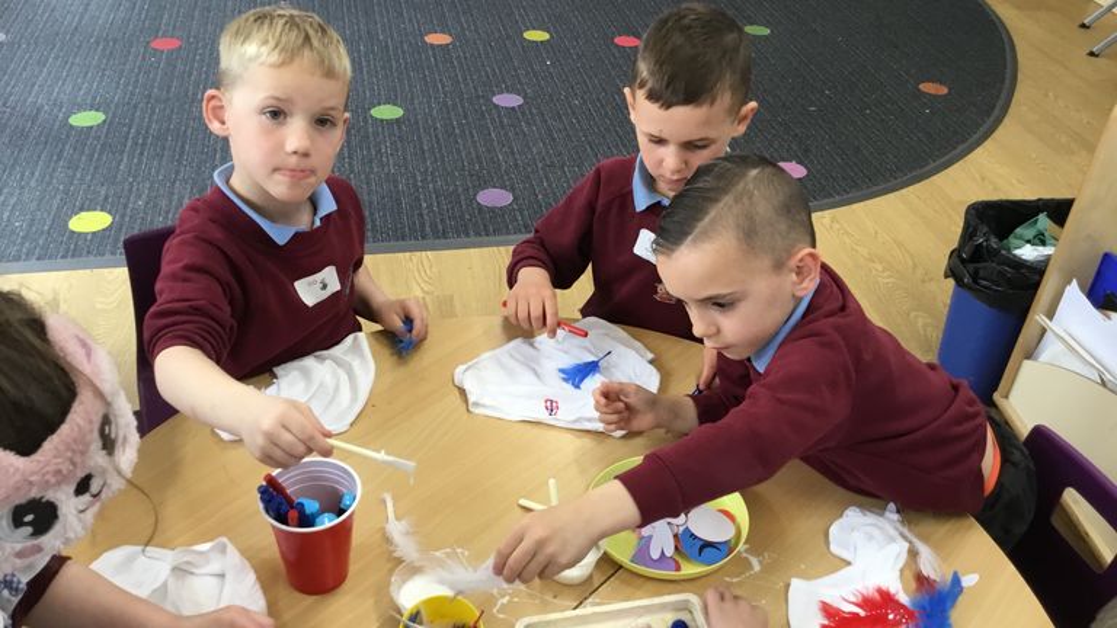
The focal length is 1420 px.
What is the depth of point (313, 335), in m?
1.740
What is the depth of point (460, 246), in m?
2.828
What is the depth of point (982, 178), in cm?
328.8
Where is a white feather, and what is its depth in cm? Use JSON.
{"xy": [400, 535], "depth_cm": 136.3}
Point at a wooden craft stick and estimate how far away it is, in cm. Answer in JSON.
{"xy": [375, 455], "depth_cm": 129.0}
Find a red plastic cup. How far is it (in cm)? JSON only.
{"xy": [317, 542], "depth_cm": 126.3}
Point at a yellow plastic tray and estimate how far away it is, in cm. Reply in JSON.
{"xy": [687, 564], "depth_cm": 137.4}
